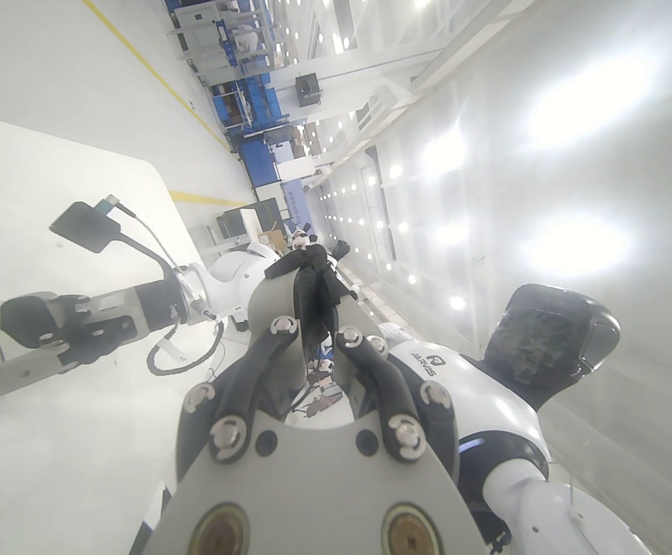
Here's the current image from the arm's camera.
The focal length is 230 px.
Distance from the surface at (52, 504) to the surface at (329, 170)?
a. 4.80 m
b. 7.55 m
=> b
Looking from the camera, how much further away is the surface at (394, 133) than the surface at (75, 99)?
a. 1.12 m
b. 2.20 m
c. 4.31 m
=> c
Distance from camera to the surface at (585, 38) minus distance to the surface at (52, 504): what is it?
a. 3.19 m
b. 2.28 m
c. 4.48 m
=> b
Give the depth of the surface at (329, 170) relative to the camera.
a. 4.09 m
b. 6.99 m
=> b
